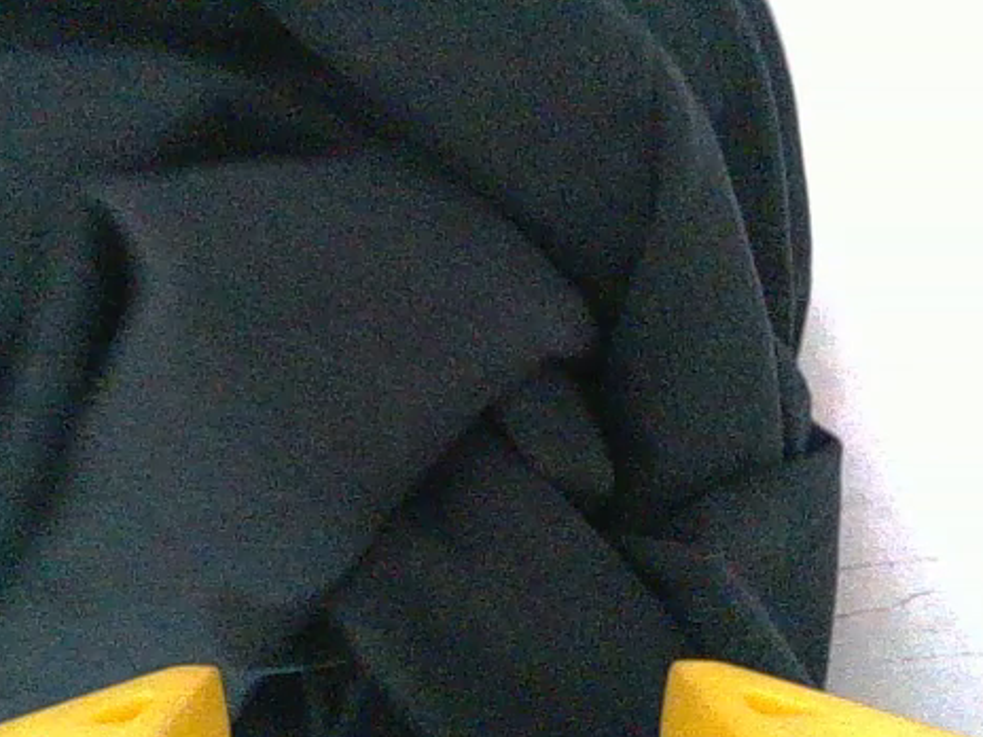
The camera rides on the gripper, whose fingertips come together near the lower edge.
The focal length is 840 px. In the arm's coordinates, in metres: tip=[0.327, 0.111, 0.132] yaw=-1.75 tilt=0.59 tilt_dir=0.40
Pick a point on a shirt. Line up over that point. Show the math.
Shirt: pixel (526, 623)
Going straight down, the gripper lands at: (536, 618)
Error right in the image ≈ -0.002 m
Error up in the image ≈ 0.000 m
Image right, in the arm's axes = (cos(yaw), sin(yaw)) = (cos(-1.75), sin(-1.75)) = (-0.178, -0.984)
Image up, in the arm's axes = (-sin(yaw), cos(yaw)) = (0.984, -0.178)
Move = error right × image right + error up × image up = -0.002 × (-0.178, -0.984) + 0.000 × (0.984, -0.178) = (0.000, 0.002) m
Target = tip + move = (0.327, 0.111) + (0.000, 0.002) = (0.327, 0.113) m
Length of the move = √(0.000² + 0.002²) = 0.002 m
Lined up before moving (within 0.02 m)? 0.002 < 0.02, so yes
